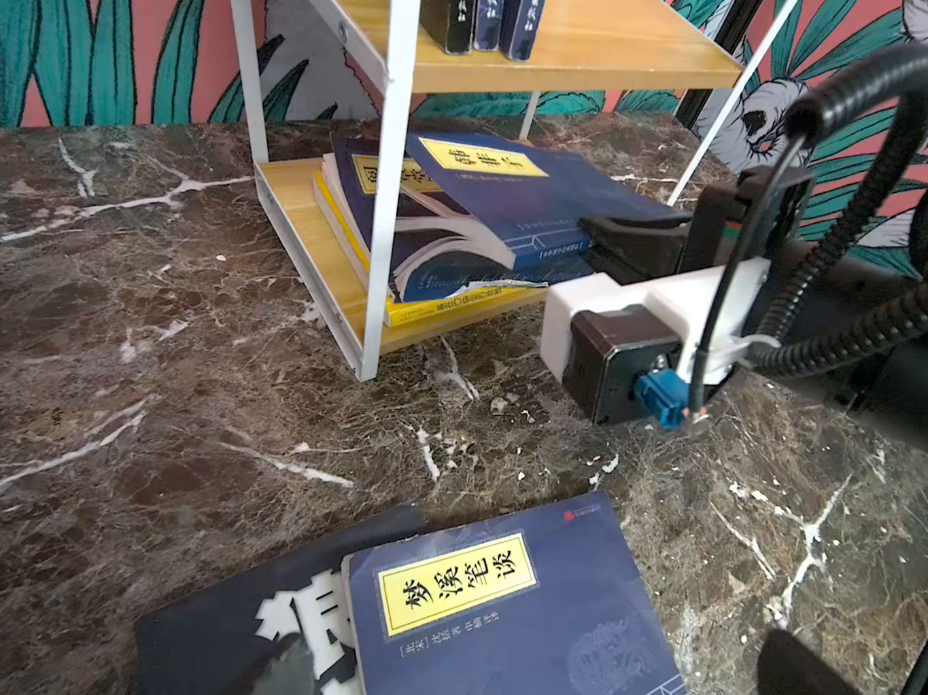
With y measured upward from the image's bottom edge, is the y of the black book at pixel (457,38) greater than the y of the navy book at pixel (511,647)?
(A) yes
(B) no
(A)
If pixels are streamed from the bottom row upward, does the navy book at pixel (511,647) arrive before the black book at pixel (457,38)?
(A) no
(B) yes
(B)
